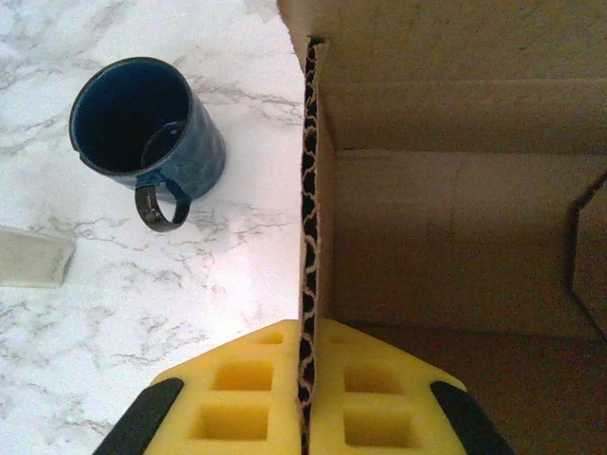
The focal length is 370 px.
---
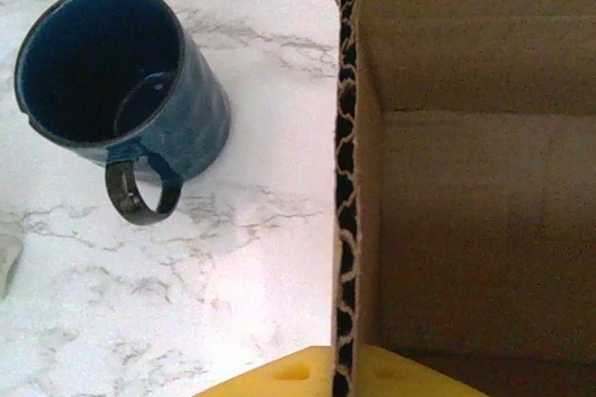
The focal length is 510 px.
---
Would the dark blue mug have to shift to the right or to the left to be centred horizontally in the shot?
right
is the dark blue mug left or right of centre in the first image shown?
left
